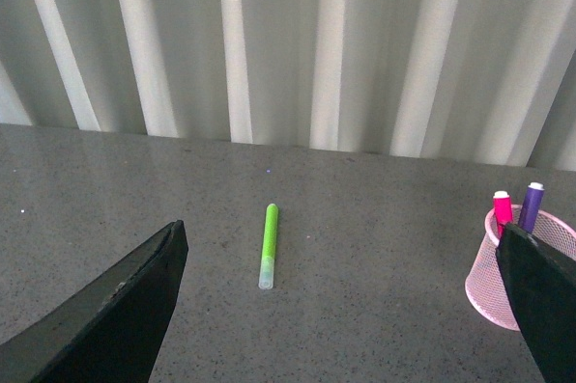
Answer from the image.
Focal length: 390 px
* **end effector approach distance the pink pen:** 204 mm
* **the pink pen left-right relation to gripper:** right
